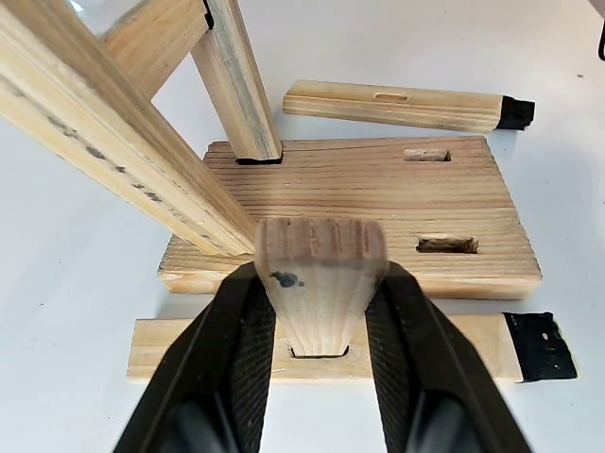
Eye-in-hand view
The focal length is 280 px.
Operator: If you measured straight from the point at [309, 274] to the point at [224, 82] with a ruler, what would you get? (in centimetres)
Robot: Roughly 16 centimetres in a straight line.
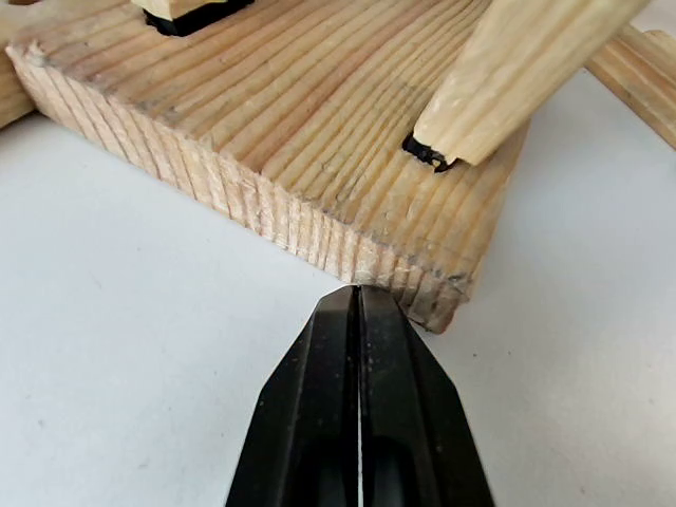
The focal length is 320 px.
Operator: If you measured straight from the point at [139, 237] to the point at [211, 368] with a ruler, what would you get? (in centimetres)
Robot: Roughly 5 centimetres in a straight line.
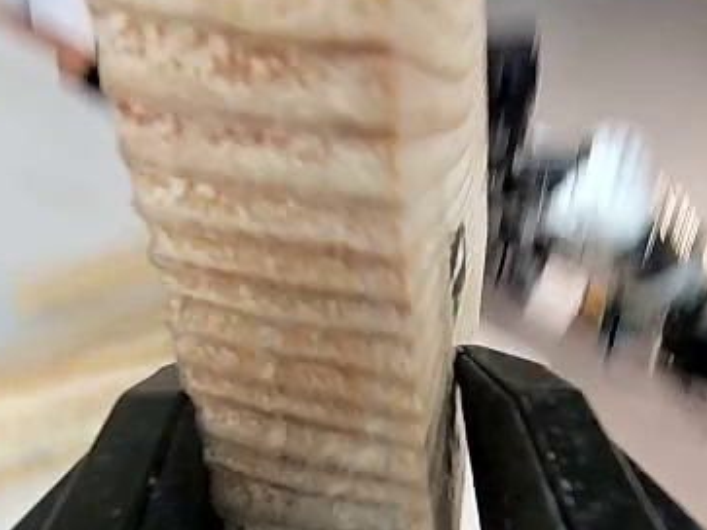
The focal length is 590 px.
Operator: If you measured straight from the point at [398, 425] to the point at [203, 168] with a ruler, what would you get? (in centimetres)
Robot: Roughly 4 centimetres in a straight line.
